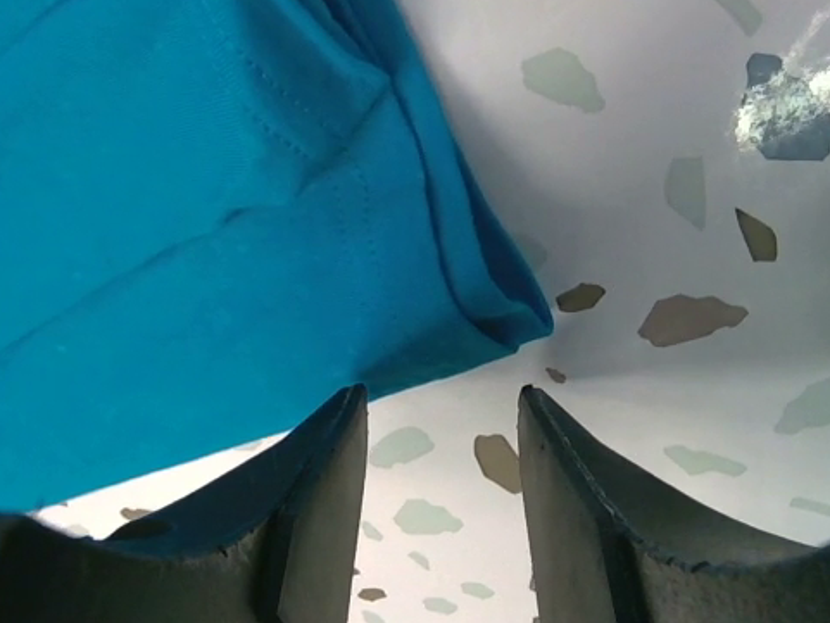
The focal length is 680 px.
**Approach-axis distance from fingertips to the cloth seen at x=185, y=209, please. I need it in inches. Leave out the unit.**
1.3

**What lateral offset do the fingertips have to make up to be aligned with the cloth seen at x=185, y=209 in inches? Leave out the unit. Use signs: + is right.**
-2.2

